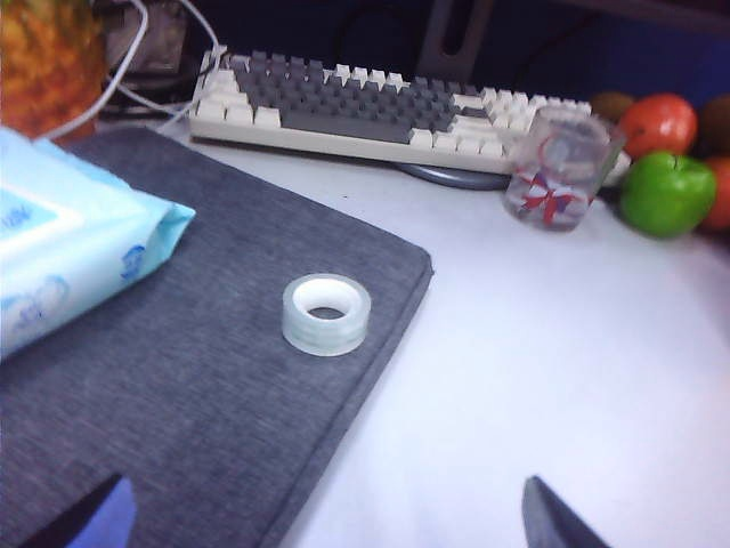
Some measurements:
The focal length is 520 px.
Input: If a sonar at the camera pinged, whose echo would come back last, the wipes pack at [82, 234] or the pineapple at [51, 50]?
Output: the pineapple
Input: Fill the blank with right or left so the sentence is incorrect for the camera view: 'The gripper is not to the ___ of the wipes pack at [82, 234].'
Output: right
